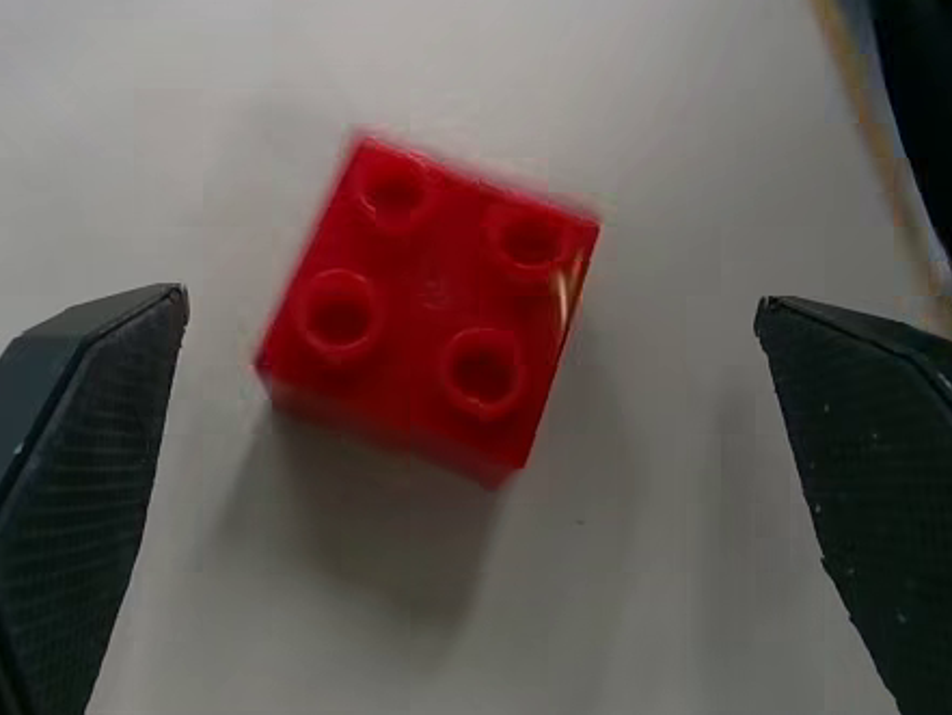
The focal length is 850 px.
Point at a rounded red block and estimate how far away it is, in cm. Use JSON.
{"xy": [417, 331], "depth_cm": 10.0}
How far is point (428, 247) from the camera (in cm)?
10.3
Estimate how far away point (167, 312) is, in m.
0.09
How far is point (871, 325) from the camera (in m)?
0.09
